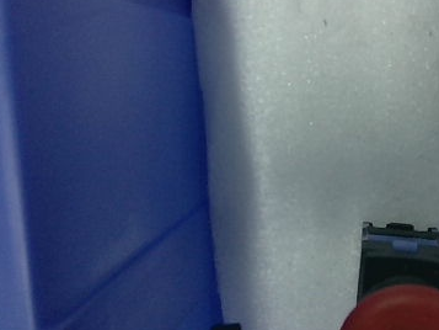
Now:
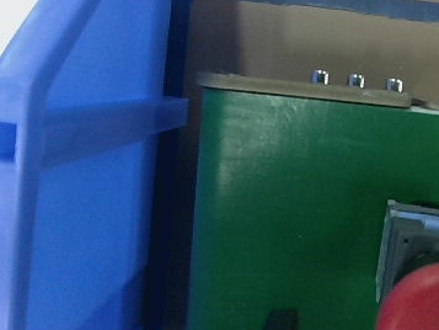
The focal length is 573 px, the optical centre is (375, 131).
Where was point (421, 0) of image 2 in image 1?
out of view
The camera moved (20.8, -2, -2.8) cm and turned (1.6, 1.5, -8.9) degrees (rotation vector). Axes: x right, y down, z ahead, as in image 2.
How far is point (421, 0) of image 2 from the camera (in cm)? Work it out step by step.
In image 1: out of view, so can't triangulate
Estimated depth ≈ 30.9 cm
